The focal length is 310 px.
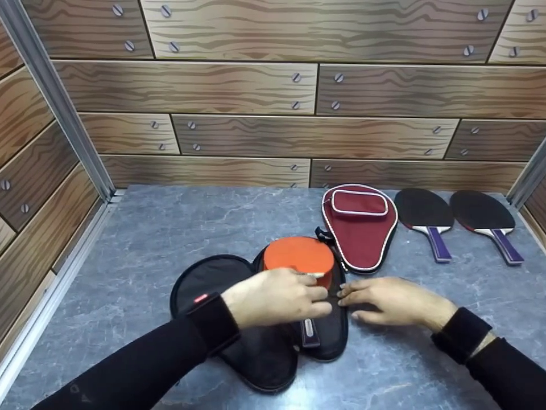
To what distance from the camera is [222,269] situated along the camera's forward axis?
65.4 cm

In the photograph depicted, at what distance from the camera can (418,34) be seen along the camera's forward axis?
1.973ft

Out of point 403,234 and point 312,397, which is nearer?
point 312,397

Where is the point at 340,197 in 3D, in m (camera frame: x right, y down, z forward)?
(0.177, -0.019, 0.802)

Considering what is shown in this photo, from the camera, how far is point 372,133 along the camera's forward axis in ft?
2.519

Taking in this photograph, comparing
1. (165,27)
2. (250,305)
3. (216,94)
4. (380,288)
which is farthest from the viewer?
(216,94)

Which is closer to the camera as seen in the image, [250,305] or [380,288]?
[250,305]

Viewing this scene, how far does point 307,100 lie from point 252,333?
0.516m

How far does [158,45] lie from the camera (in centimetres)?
64.9

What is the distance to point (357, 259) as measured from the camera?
0.696 meters

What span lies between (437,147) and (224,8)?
598 millimetres

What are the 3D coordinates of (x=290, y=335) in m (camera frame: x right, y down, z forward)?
(0.034, 0.247, 0.589)

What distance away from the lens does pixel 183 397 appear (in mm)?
540

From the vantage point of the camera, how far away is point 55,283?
0.741m

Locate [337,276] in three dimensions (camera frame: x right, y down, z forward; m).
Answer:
(0.143, 0.159, 0.684)

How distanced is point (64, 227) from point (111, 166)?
20.1cm

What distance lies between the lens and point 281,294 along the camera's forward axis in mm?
462

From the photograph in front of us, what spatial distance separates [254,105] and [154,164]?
1.135 ft

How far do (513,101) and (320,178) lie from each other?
0.491m

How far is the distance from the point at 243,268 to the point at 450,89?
2.001 ft

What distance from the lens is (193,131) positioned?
795 millimetres

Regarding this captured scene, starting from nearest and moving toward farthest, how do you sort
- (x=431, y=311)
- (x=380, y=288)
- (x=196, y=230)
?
(x=431, y=311), (x=380, y=288), (x=196, y=230)

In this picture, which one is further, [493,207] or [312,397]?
[493,207]
